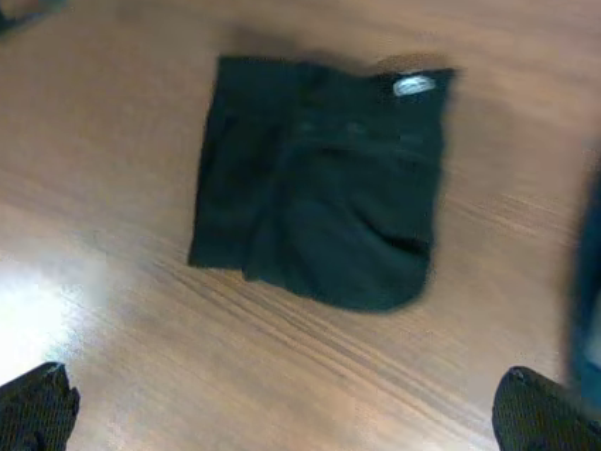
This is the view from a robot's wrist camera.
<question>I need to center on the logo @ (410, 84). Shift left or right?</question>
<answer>right</answer>
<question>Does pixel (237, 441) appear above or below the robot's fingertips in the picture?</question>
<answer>below</answer>
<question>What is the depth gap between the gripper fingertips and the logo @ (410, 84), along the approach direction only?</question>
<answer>328 millimeters</answer>
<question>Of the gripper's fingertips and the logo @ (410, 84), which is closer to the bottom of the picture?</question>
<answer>the gripper's fingertips</answer>
